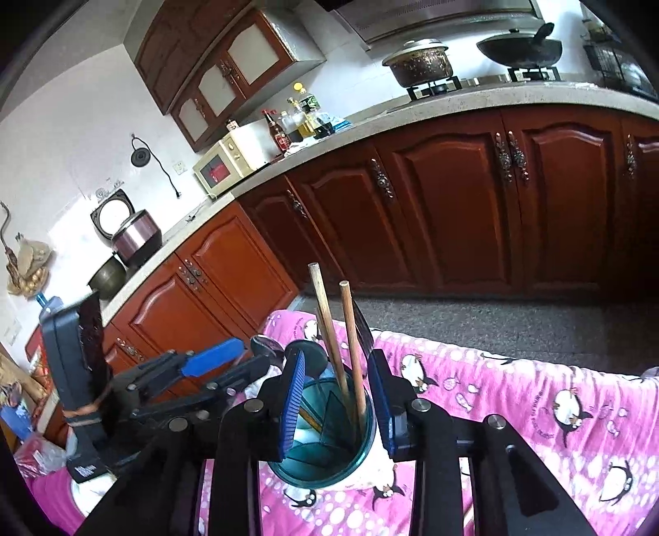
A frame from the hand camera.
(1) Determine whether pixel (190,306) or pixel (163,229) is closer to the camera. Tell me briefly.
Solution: Of pixel (190,306) and pixel (163,229), nearest the camera position is pixel (190,306).
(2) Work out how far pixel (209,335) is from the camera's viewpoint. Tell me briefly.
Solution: Measured from the camera, pixel (209,335) is 1.091 m away.
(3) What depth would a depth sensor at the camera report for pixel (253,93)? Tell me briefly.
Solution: Seen from the camera, pixel (253,93) lies at a depth of 0.937 m.
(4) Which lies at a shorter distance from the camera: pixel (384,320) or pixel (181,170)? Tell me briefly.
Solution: For pixel (384,320) versus pixel (181,170), closer to the camera is pixel (384,320).
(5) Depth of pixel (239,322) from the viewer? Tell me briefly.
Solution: Pixel (239,322) appears at a camera distance of 1.221 m.
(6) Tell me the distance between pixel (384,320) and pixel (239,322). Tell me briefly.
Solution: The actual distance between pixel (384,320) and pixel (239,322) is close to 0.715 m.
